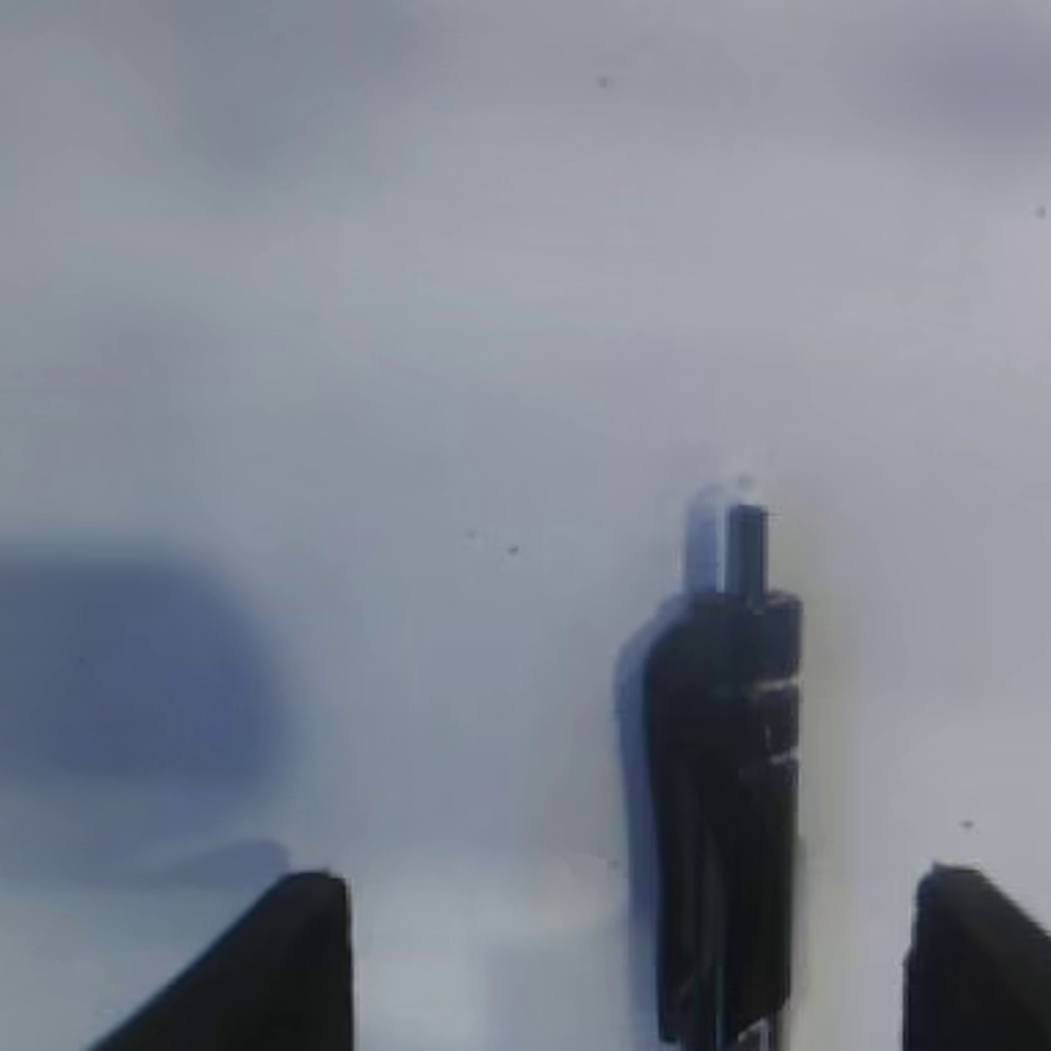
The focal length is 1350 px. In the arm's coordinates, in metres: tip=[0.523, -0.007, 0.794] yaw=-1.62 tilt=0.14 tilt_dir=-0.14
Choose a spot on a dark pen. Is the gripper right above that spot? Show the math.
Dark pen: pixel (720, 679)
Spot straight below the gripper: (627, 875)
Offset right in the picture ~ 0.009 m
Offset up in the picture ~ 0.023 m
Picture right, in the arm's axes = (cos(yaw), sin(yaw)) = (cos(-1.62), sin(-1.62)) = (-0.049, -0.999)
Picture up, in the arm's axes = (-sin(yaw), cos(yaw)) = (0.999, -0.049)
Move = offset right * picture right + offset up * picture up = 0.009 * (-0.049, -0.999) + 0.023 * (0.999, -0.049) = (0.023, -0.010) m
Target = tip + move = (0.523, -0.007) + (0.023, -0.010) = (0.546, -0.017) m
Length of the move = sqrt(0.023**2 + (-0.010)**2) = 0.025 m
Lined up (within 0.02 m)? 0.025 >= 0.02, so no
